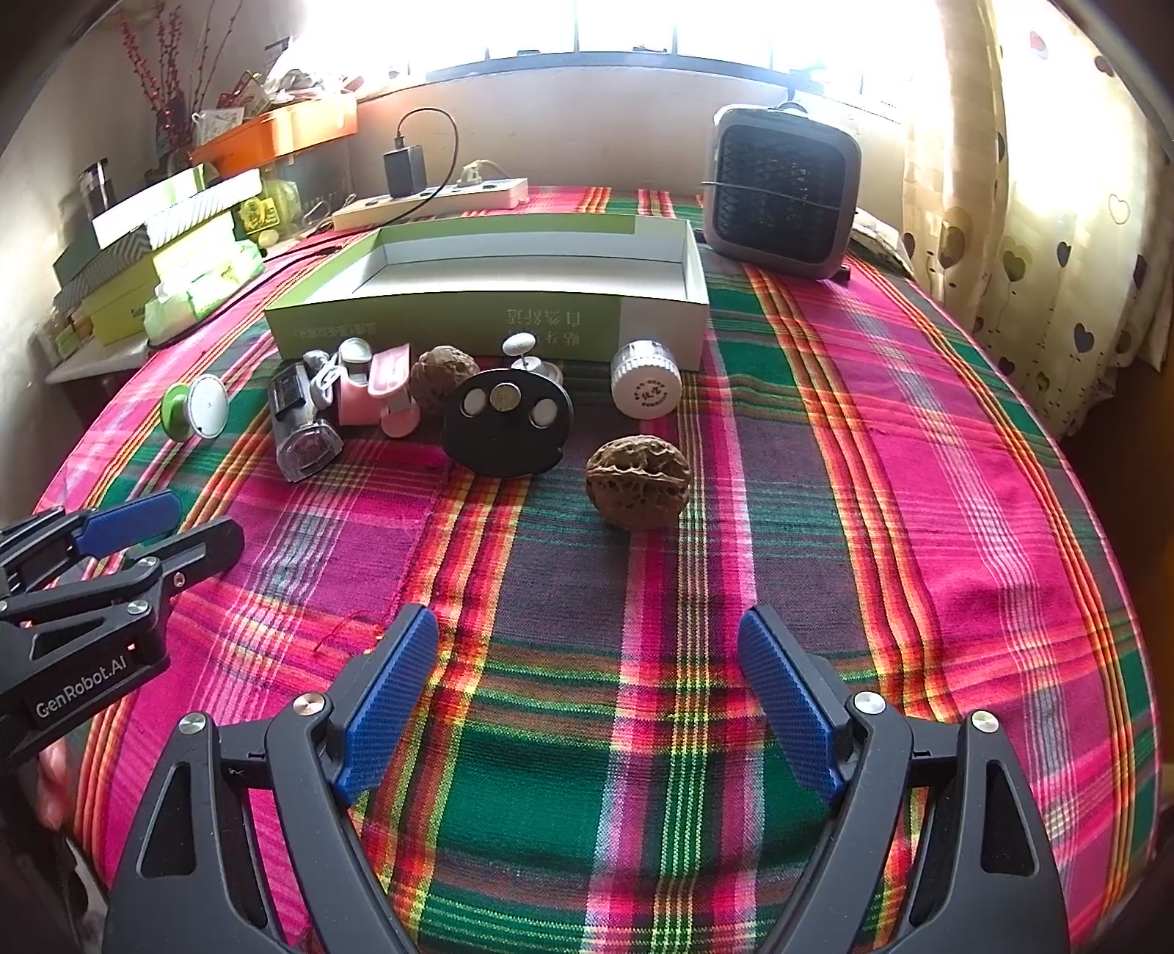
Query: camera to the walnut @ (637, 478) distance pls
I need it in centimetres.
Result: About 12.4 cm.
Query: Would the walnut @ (637, 478) go between two walls 4.1 cm apart? (yes/no)
Result: Yes.
Query: What's the distance to the box @ (617, 276) from the camera position, in centimetres?
Result: About 27.0 cm.
Query: Say the depth of the woven plaid cloth @ (588, 783). I need it in centimetres.
Result: About 9.1 cm.
